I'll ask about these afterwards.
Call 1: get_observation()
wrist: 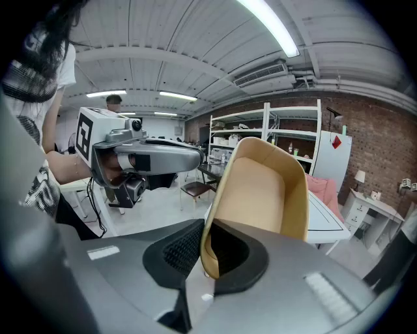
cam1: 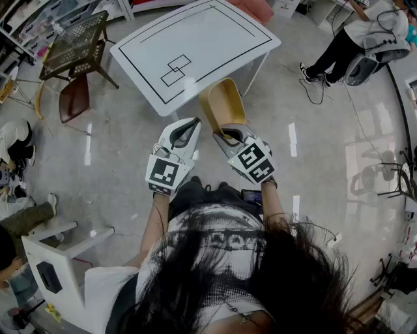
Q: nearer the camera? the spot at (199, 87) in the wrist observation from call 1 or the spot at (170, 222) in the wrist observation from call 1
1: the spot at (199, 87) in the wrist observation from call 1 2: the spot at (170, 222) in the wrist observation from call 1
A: 2
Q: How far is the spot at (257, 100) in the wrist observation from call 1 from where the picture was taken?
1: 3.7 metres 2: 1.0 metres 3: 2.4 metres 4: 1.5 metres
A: 3
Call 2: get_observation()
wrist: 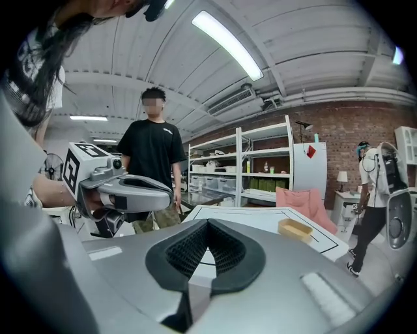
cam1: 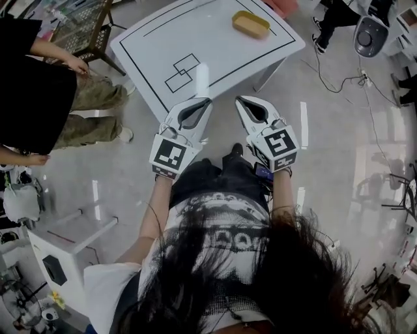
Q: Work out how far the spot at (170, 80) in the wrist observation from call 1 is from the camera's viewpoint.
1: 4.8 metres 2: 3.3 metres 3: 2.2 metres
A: 3
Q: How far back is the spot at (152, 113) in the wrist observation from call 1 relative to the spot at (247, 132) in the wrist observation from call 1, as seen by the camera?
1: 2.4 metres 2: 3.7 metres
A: 1
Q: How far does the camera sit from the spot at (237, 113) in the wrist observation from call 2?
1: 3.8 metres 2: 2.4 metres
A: 2
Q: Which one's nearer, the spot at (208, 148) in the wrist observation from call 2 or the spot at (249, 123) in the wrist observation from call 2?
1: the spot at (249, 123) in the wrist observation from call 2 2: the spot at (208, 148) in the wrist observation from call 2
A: 1
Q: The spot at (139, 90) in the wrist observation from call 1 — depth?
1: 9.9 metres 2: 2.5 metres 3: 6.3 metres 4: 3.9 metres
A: 2
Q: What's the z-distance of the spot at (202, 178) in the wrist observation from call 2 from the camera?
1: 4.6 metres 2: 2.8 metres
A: 2
